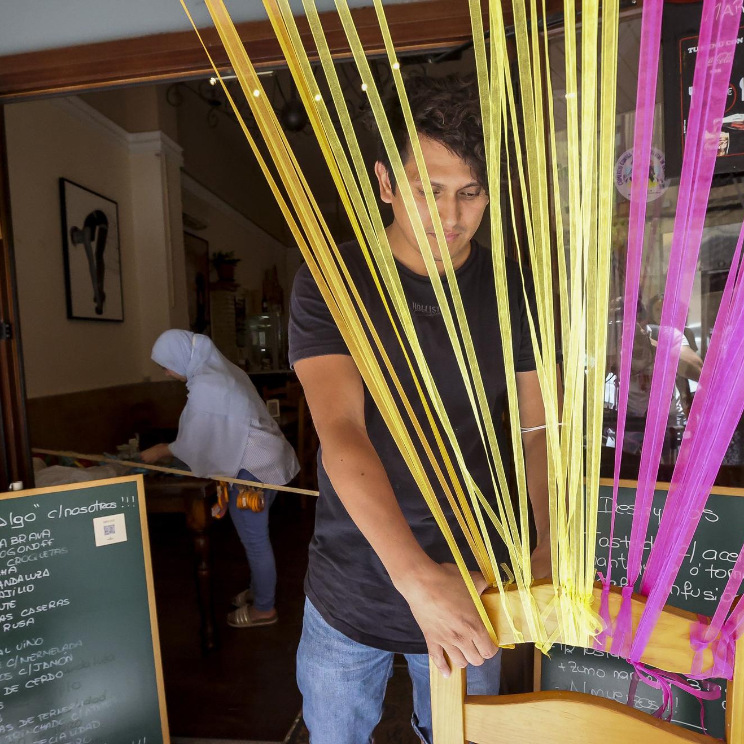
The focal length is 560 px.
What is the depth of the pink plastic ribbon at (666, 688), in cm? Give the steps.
Endpoints: (631, 663), (720, 695)
Real size ≈ 9.9 cm
Apparent size = √((720 - 631)² + (695 - 663)²) = 95 px
Depth = focal length × real size / apparent size = 560 × 9.9 / 95 = 58.4 cm
